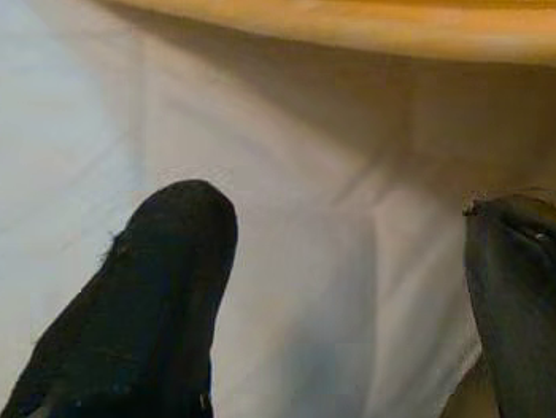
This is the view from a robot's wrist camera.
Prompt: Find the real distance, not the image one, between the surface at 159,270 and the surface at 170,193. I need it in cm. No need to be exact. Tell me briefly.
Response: It comes to 2cm.

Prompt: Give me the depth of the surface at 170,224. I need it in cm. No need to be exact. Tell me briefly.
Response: 8cm from the camera.

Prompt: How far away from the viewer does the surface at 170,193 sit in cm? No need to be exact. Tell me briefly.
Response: Looks like 9cm.

